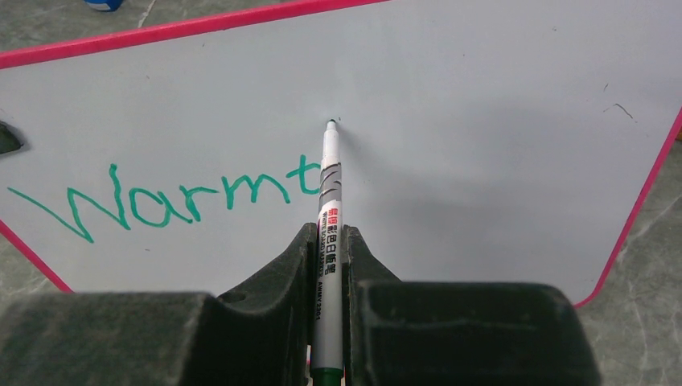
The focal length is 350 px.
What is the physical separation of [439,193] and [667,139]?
0.500 feet

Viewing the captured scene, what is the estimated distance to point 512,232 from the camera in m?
0.260

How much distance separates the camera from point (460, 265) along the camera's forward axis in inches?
10.87

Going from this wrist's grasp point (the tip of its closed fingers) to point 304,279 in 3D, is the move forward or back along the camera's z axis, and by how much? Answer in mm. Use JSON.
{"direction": "back", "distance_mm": 52}

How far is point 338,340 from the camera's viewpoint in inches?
3.84

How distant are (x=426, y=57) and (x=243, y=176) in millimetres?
121

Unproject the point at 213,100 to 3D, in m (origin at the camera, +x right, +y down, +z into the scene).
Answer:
(-0.068, -0.046, 0.176)

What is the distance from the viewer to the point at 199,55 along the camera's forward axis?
0.163 meters

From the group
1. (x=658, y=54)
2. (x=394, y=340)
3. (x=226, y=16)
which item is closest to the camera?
(x=394, y=340)

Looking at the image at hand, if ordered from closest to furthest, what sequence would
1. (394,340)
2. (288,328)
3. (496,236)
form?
(394,340)
(288,328)
(496,236)

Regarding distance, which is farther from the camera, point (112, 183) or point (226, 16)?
point (112, 183)

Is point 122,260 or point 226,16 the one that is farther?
point 122,260

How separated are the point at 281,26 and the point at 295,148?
0.064m

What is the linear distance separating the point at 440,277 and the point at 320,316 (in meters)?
0.201

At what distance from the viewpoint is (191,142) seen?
18.8cm

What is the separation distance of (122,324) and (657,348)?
1.571 ft

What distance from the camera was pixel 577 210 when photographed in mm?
255

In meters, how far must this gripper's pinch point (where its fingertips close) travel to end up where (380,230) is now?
0.099

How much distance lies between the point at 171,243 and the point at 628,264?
44.2 cm

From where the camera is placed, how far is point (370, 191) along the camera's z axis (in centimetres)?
22.2

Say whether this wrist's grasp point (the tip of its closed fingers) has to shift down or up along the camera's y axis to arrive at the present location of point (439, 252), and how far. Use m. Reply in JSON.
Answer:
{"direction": "down", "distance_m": 0.027}

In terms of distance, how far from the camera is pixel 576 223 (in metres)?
0.264

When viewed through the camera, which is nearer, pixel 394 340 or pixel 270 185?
pixel 394 340

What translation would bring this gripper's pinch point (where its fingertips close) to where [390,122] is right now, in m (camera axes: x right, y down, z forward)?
(0.030, -0.057, 0.046)

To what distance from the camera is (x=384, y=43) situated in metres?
0.169

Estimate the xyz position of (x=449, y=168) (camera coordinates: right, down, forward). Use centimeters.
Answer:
(6.3, -1.4, 21.8)

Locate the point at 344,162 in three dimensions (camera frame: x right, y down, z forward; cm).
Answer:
(-0.2, -1.7, 20.7)
